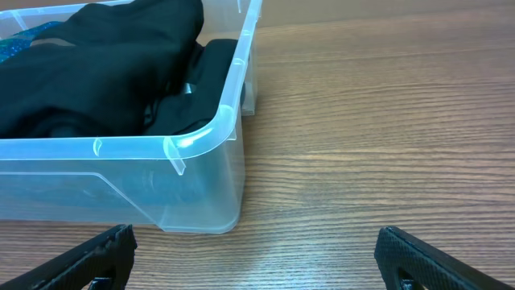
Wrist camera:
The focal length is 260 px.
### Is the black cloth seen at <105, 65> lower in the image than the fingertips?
No.

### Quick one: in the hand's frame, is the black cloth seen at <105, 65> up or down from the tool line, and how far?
The gripper should go 4.3 cm up.

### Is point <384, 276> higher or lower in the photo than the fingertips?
Point <384, 276> is lower in the photo.

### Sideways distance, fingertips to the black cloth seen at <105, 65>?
Best guess: 11.7 cm to the left.

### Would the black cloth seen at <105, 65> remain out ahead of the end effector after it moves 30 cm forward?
No.

